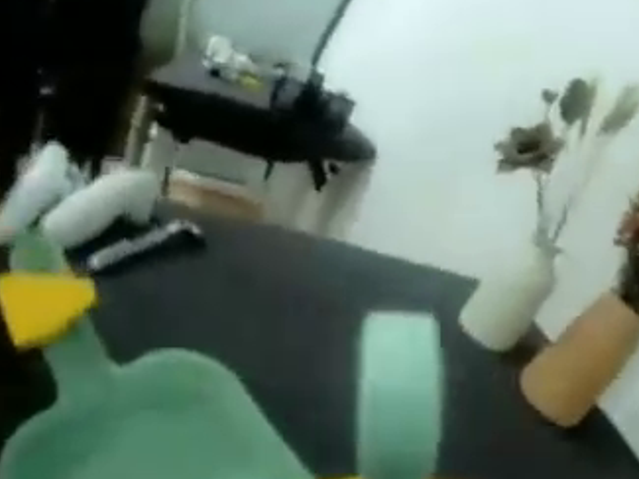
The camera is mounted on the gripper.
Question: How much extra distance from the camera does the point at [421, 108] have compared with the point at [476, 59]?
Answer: About 6.5 in

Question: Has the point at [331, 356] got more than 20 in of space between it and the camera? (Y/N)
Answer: N

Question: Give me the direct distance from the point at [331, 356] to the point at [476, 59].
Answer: About 31.9 in

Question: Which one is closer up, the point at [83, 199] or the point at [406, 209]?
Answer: The point at [83, 199]

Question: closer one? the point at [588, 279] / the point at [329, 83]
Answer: The point at [588, 279]

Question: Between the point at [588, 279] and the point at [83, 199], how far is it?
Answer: About 23.5 in

